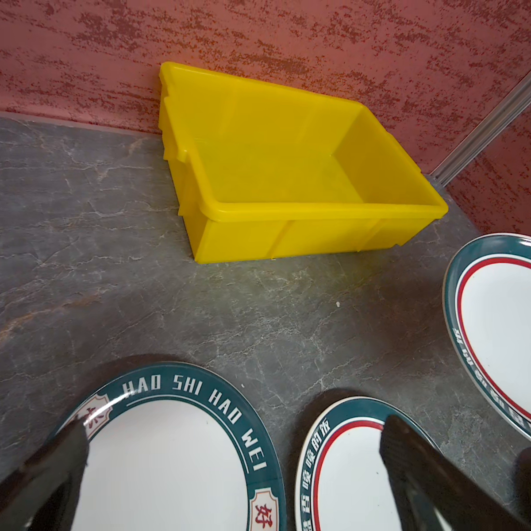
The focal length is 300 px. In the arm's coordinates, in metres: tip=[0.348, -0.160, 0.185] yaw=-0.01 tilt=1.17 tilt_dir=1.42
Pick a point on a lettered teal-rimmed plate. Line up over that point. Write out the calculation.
Lettered teal-rimmed plate: at (171, 459)
Where the gripper would land: (160, 483)
Error right in the picture: about 0.007 m
Error up in the picture: about 0.015 m
Picture right, in the arm's axes = (cos(yaw), sin(yaw)) = (cos(-0.01), sin(-0.01)) = (1.000, -0.010)
Picture up, in the arm's axes = (-sin(yaw), cos(yaw)) = (0.010, 1.000)
Move = error right * picture right + error up * picture up = 0.007 * (1.000, -0.010) + 0.015 * (0.010, 1.000) = (0.007, 0.015) m
Goal = tip + move = (0.348, -0.160) + (0.007, 0.015) = (0.355, -0.145) m
Length of the move = sqrt(0.007^2 + 0.015^2) = 0.017 m
Lined up to begin with (within 0.02 m)? 0.017 < 0.02, so yes
